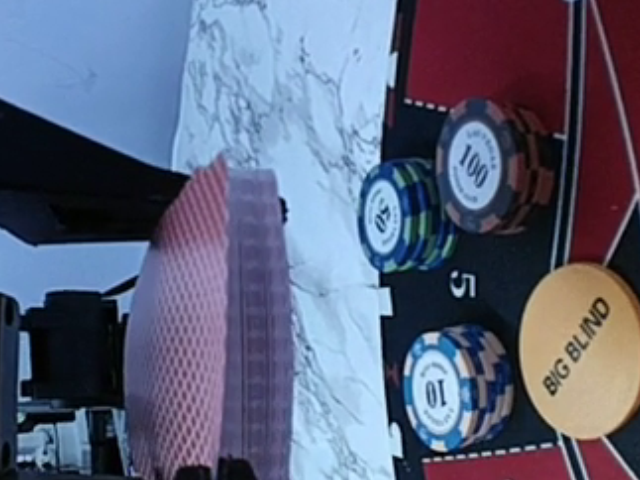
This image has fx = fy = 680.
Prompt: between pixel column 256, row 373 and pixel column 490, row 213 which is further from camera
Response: pixel column 490, row 213

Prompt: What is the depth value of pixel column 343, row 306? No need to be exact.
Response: about 0.32 m

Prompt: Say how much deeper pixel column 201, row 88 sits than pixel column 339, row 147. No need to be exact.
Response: about 0.22 m

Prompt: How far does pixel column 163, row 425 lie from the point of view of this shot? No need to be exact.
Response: about 0.13 m

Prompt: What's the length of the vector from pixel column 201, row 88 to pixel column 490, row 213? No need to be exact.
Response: about 0.39 m

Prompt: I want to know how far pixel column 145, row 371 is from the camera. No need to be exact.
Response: about 0.14 m

